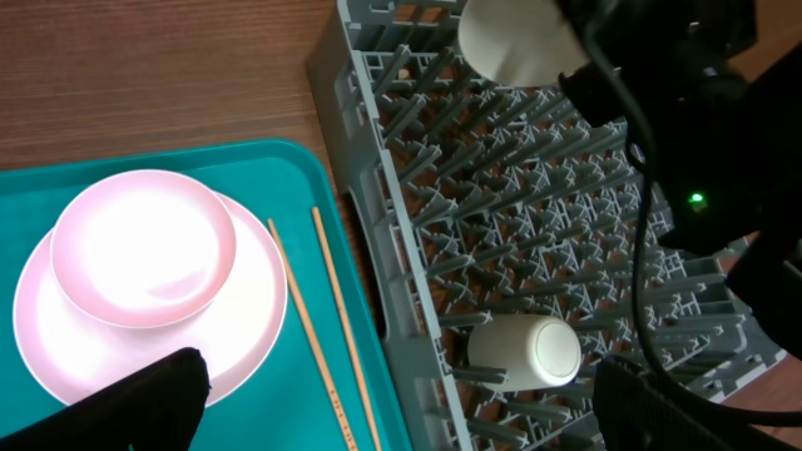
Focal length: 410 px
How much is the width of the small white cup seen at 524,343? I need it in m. 0.063 m
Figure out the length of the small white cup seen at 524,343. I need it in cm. 10.2 cm
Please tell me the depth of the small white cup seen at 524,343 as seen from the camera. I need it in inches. 13.4 in
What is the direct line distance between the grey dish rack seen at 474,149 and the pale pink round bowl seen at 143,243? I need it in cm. 33.4 cm
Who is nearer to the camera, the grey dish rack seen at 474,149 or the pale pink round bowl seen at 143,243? The pale pink round bowl
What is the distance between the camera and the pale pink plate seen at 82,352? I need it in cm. 30.4 cm
